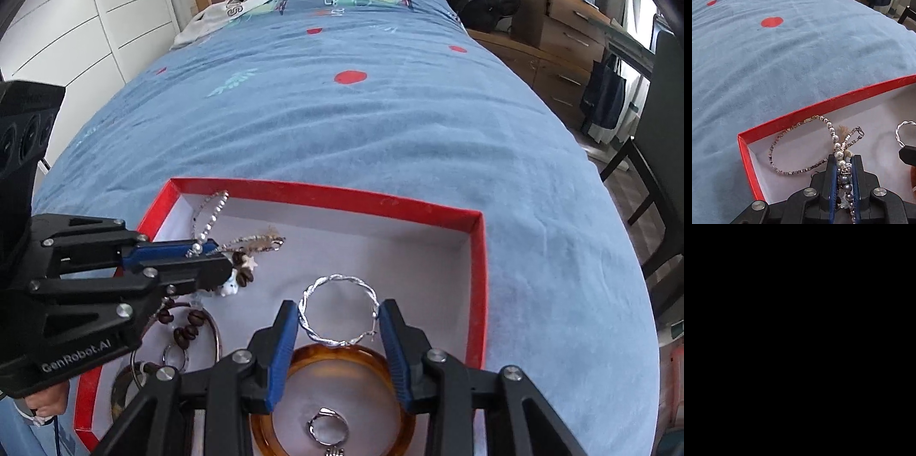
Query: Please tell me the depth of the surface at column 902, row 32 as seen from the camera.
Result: 28.3cm
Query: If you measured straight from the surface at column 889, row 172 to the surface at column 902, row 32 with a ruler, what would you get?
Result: 30.7cm
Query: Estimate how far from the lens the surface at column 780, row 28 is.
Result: 26.7cm
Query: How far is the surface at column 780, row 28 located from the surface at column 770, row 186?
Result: 24.9cm
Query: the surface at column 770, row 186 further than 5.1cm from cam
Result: yes
